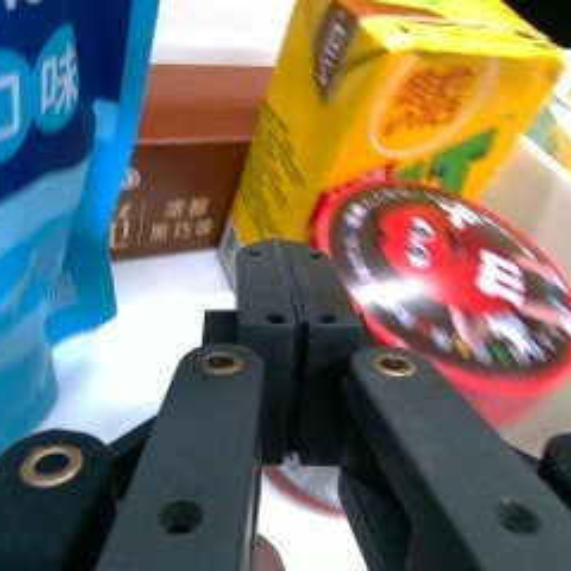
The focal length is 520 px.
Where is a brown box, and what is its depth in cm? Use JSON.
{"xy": [177, 179], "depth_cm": 17.0}
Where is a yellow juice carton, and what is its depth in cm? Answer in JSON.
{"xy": [386, 113], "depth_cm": 12.4}
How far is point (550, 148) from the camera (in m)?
0.155
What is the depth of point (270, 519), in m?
0.144
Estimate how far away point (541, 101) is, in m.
0.141
